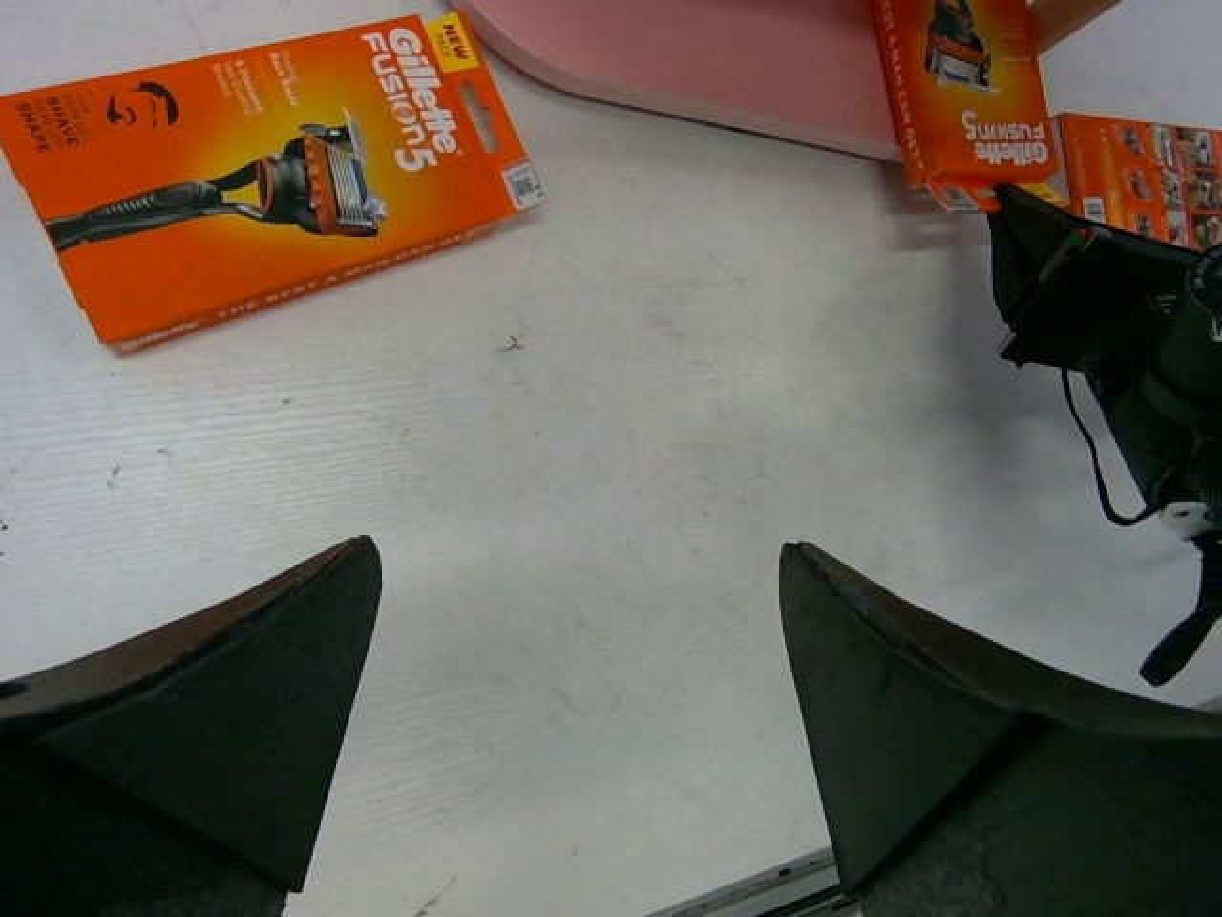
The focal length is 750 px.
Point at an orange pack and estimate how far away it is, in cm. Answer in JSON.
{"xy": [214, 190], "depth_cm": 30.3}
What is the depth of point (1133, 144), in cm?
51.6
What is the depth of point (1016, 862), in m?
0.07
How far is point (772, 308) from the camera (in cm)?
42.6
